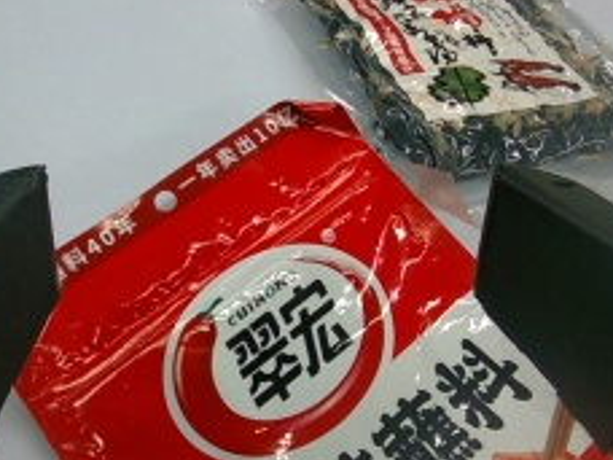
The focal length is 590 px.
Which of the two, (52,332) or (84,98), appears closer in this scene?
(52,332)

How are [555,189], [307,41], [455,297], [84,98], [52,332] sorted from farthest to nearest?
[307,41] > [84,98] > [455,297] > [52,332] > [555,189]

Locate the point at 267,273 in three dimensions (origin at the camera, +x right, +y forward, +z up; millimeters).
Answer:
(-14, 209, -15)

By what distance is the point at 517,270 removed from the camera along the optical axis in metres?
0.097

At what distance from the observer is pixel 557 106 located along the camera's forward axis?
0.301 metres

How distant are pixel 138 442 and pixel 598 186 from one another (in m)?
0.224

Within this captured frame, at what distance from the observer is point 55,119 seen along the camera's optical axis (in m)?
0.269

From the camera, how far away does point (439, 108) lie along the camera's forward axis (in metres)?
0.282

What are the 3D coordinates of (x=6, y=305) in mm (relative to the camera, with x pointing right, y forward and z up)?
(-43, 80, -11)

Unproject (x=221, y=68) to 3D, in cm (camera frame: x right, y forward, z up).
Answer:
(-4.6, 30.8, 8.6)

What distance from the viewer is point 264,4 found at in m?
0.333

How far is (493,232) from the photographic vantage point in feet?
0.335

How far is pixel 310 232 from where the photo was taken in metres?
0.217

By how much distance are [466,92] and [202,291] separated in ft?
0.556

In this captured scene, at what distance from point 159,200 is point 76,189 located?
61mm

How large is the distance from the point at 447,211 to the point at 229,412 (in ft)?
0.417

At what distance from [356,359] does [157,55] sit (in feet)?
0.655

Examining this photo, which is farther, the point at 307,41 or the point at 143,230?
the point at 307,41

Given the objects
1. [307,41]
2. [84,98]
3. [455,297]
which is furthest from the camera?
[307,41]

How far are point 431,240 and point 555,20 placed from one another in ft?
0.661

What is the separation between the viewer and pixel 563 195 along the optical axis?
0.309 feet

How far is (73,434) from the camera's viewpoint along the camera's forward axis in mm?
177

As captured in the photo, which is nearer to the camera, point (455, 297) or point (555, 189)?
point (555, 189)
